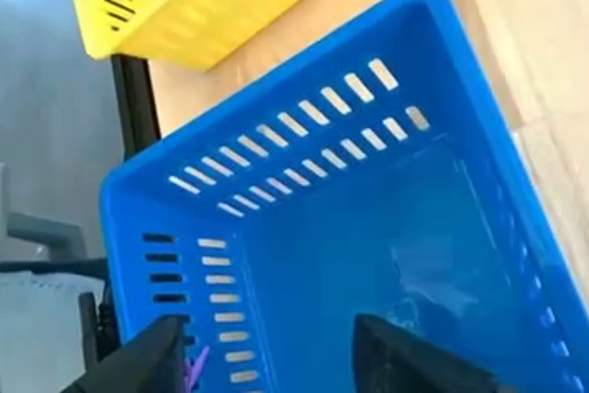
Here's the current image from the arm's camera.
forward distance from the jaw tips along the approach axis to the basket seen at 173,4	9.3 cm
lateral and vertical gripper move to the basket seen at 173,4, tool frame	left: 2.7 cm / up: 6.8 cm
